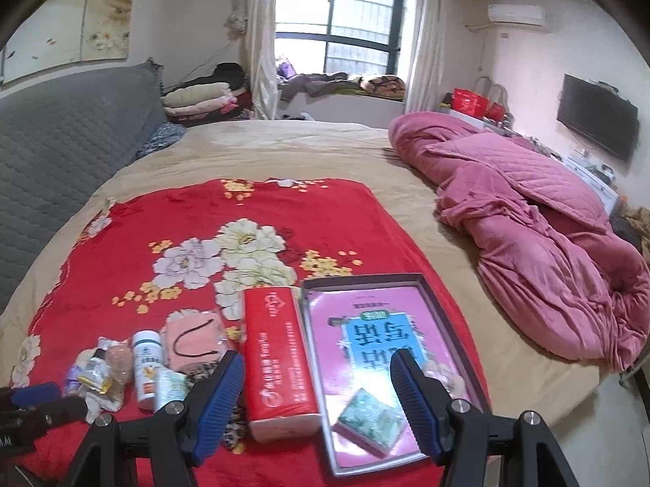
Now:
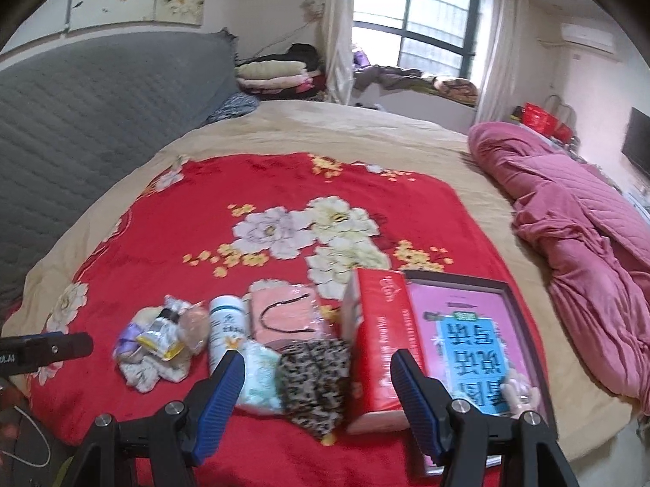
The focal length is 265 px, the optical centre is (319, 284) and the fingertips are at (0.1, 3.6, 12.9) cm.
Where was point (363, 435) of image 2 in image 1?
[272, 443]
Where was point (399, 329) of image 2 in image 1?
[281, 342]
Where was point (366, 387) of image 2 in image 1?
[251, 398]
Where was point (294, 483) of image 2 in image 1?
out of view
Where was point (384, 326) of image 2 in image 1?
[266, 341]
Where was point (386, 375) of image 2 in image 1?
[267, 386]
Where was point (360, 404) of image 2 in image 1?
[249, 414]
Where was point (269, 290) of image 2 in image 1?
[181, 319]
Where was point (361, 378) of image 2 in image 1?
[247, 390]
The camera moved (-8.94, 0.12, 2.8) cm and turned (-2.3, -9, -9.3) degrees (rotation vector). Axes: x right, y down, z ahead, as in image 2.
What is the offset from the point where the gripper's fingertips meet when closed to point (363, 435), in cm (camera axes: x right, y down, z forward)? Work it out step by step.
Match in image 1: (272, 443)
Lens distortion: too large to triangulate
Depth ≈ 25.4 cm
Right of the camera ≈ 4.8 cm
Down from the camera ≈ 16.6 cm
From the fingertips = (right, down, depth) - fingertips = (4.8, 16.6, 25.4) - (0.1, 3.6, 12.9) = (4.7, 13.0, 12.5) cm
Would the fingertips close on that exact spot? no
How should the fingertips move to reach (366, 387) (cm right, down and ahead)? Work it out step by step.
Match in image 1: (251, 398)
Lens distortion: too large to triangulate
Depth ≈ 22.3 cm
Right of the camera ≈ 4.3 cm
Down from the camera ≈ 9.3 cm
From the fingertips = (right, down, depth) - fingertips = (4.3, 9.3, 22.3) - (0.1, 3.6, 12.9) = (4.2, 5.7, 9.4) cm
Would the fingertips close on that exact spot? no
